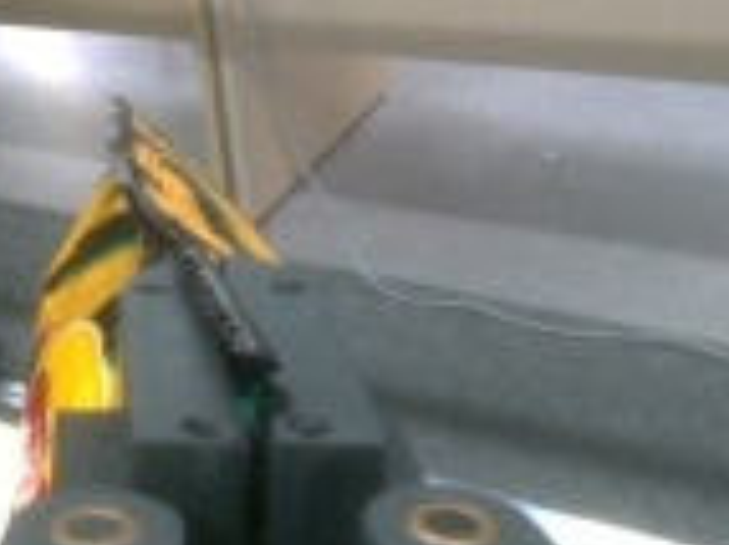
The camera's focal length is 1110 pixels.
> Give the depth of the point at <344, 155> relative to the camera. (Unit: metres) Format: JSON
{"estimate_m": 2.041}
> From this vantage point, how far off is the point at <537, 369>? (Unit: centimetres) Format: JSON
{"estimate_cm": 152.1}
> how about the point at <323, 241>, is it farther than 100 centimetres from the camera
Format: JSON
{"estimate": true}
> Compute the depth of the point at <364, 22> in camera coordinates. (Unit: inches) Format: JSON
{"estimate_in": 62.1}
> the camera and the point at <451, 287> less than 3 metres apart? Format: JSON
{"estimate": true}
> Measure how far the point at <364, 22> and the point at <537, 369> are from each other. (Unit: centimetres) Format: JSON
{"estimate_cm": 52.3}
